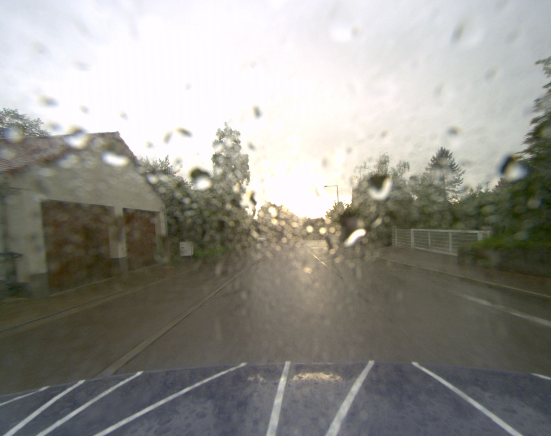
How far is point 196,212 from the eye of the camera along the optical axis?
15.1 metres

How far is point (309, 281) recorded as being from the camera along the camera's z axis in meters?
8.65

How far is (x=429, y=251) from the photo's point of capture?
563 inches

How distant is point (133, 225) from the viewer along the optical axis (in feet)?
38.6

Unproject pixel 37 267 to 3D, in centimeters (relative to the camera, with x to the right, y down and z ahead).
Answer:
(-612, 130, 668)

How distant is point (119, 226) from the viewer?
33.9ft

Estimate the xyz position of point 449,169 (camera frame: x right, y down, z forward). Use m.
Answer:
(31.12, -8.59, 43.13)

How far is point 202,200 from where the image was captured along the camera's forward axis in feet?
59.7

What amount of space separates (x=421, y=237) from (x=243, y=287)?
12598mm

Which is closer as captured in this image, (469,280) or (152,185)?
(469,280)

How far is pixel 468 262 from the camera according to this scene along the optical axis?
9046 millimetres

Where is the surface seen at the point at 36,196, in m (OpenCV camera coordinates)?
(-6.38, -0.53, 7.10)

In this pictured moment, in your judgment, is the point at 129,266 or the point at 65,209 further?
the point at 129,266

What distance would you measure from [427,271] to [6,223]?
527 inches

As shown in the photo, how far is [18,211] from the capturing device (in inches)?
255

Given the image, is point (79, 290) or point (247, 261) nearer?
point (79, 290)

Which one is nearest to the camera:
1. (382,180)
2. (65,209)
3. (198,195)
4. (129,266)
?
(65,209)

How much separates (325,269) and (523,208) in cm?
725

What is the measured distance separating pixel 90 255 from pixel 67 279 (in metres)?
1.19

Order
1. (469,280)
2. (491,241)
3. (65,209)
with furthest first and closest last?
(491,241)
(65,209)
(469,280)

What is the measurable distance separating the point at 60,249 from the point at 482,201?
1285 inches

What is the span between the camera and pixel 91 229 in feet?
30.7

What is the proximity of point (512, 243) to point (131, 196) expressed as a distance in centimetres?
1482
